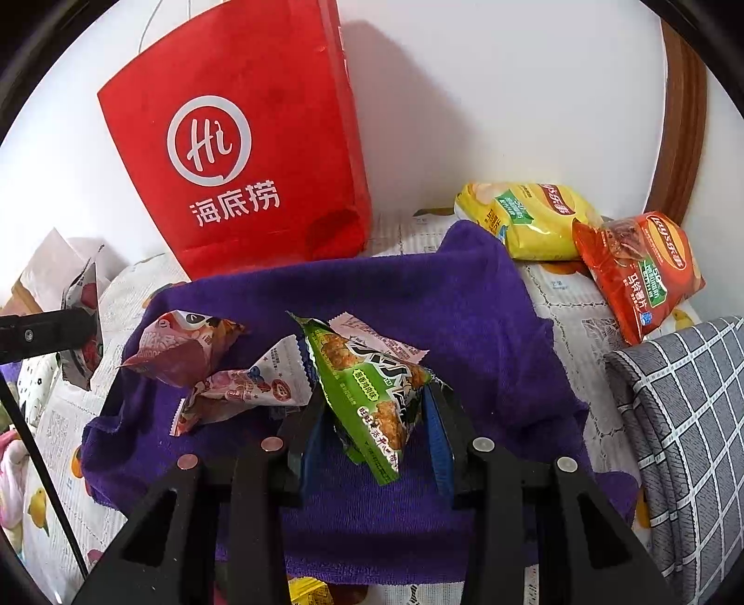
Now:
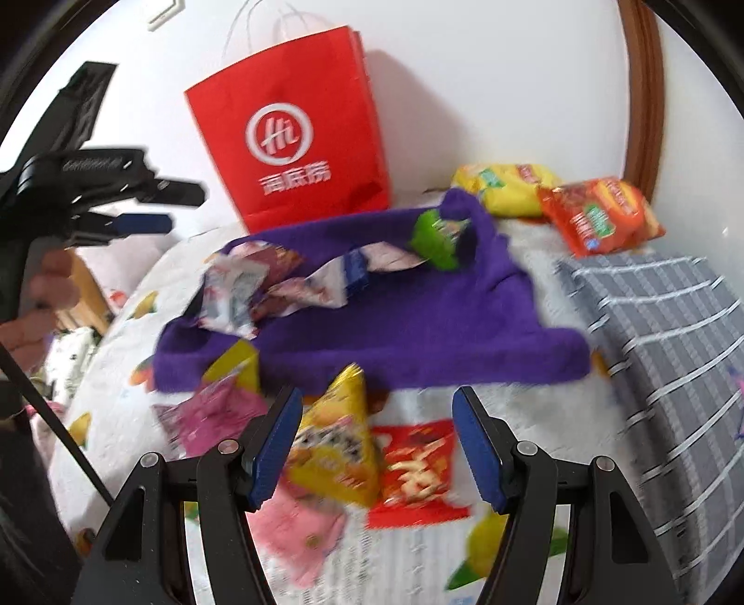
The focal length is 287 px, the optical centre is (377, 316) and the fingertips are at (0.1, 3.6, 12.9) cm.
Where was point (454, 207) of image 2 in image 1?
[467, 255]
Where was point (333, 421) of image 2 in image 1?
out of view
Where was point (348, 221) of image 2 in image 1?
[308, 273]
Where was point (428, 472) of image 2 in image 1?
out of view
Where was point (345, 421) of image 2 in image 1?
out of view
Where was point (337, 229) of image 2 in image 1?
[292, 285]
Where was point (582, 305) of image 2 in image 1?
[634, 426]
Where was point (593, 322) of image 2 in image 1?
[645, 455]
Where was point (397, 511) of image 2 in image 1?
out of view
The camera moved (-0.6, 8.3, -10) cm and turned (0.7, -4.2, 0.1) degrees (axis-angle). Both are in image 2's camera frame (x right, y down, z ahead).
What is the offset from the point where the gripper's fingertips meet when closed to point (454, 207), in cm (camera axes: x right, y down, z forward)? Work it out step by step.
Match in image 1: (467, 255)
Lens distortion: too large to triangulate
Depth ≈ 30.7 cm
Right of the camera ≈ 9.0 cm
Down from the camera ≈ -12.6 cm
Offset = (right, down, depth) − fingertips = (9.0, -12.6, 30.7) − (0.1, 3.6, 12.9) = (8.9, -16.2, 17.8) cm
Would closing now pinch that exact spot? no
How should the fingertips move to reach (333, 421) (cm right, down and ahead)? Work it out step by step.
Match in image 1: out of view, so can't triangulate
Depth ≈ 14.4 cm
Right of the camera ≈ -2.3 cm
Down from the camera ≈ 5.6 cm
Offset = (right, down, depth) − fingertips = (-2.3, 5.6, 14.4) − (0.1, 3.6, 12.9) = (-2.4, 2.0, 1.5) cm
Would closing now pinch that exact spot? no
